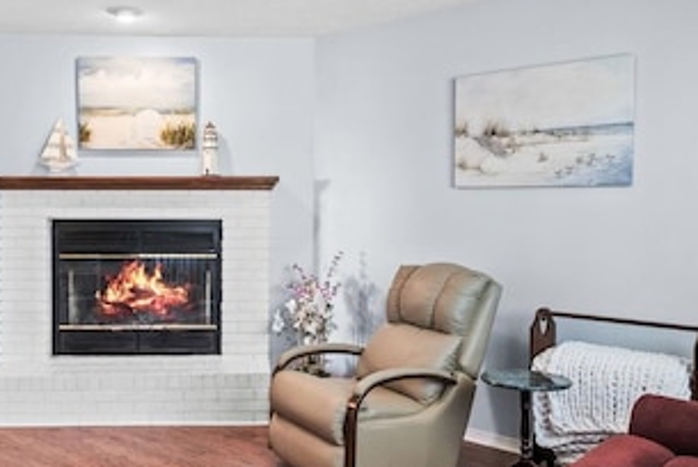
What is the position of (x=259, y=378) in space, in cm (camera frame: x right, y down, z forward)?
(-56, 89, 437)

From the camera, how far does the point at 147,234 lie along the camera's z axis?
4.72 metres

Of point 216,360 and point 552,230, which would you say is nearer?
point 552,230

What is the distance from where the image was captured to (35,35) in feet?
15.2

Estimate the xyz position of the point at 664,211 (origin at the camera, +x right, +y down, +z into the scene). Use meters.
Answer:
(1.46, -0.10, 3.55)

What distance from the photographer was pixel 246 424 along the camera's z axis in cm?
433

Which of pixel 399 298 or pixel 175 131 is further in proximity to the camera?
pixel 175 131

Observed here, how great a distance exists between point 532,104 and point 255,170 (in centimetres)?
186

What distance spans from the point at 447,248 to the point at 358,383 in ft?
4.33

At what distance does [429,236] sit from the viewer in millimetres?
4364

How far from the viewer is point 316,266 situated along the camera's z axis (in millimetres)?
4917

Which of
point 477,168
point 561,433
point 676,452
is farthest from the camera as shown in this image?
point 477,168

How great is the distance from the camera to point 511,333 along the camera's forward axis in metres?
4.04

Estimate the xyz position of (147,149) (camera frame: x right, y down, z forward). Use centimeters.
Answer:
(-136, -56, 472)

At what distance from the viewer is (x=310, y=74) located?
15.9ft

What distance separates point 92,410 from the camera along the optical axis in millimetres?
4225

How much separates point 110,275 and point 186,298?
533 mm

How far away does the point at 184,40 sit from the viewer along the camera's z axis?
4.74 metres

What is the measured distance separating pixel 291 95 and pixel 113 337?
2029 mm

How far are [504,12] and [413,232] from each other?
1.34 metres

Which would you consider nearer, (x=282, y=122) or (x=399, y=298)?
(x=399, y=298)

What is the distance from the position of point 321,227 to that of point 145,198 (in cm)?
120

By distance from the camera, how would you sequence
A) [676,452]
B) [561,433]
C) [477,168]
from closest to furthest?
[676,452]
[561,433]
[477,168]
